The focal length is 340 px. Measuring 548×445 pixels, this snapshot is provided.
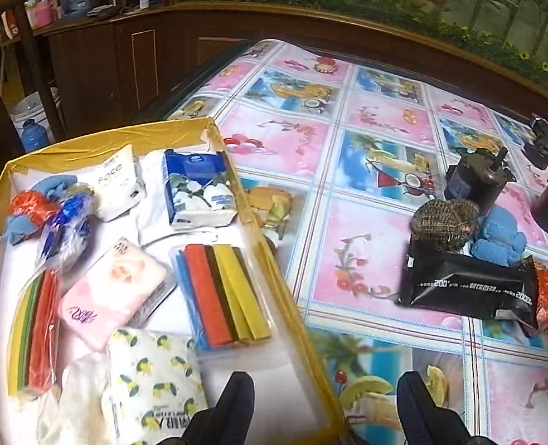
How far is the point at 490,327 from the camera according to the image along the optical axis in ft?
0.804

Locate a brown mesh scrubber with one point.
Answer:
(442, 221)

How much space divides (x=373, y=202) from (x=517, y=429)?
0.257 metres

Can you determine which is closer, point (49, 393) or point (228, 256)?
point (49, 393)

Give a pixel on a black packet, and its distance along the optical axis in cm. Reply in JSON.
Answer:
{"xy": [461, 285], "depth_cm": 23.8}

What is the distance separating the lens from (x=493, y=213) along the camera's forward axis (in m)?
0.289

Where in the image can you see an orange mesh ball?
[545,296]

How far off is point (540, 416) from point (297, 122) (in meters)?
0.433

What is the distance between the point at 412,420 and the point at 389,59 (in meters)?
1.396

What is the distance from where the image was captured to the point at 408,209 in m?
0.342

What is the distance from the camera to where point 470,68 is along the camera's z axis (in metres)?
1.112

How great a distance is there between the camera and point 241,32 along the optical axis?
1274mm

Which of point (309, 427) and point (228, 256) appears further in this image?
point (228, 256)

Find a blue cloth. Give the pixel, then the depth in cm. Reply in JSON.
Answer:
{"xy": [498, 238], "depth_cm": 28.1}

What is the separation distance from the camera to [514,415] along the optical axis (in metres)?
0.186

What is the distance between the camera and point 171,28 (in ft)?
4.249

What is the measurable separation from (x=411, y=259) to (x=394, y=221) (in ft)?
0.206

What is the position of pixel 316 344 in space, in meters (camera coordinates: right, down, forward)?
(0.030, 0.086, 0.230)

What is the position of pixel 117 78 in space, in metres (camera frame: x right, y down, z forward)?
(-0.719, -0.680, 1.353)

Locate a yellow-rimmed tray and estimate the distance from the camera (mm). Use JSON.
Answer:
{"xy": [268, 287], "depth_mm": 234}

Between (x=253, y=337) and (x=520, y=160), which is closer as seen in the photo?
(x=253, y=337)

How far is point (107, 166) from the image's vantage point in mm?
305
